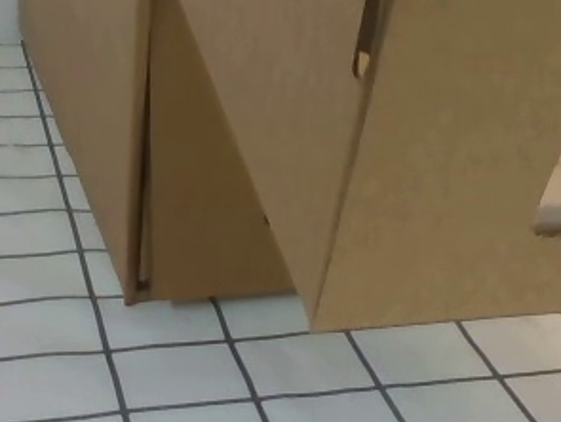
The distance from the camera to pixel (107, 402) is 0.405 m.
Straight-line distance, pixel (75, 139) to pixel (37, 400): 0.186 m.
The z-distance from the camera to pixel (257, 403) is 0.410 m.
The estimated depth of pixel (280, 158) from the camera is 0.267 m.
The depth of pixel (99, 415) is 0.397 m.
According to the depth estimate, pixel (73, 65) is 0.534 m from the camera.
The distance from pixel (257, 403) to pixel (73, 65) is 0.204 m.
